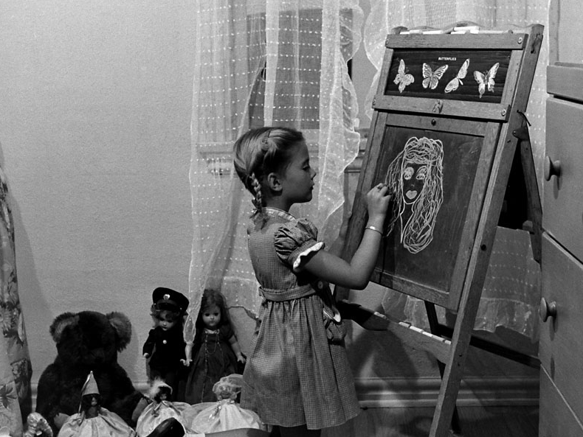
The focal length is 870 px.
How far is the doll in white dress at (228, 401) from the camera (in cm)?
235.4
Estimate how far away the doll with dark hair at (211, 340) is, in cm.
249.4
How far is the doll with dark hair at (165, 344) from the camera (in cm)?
251.0
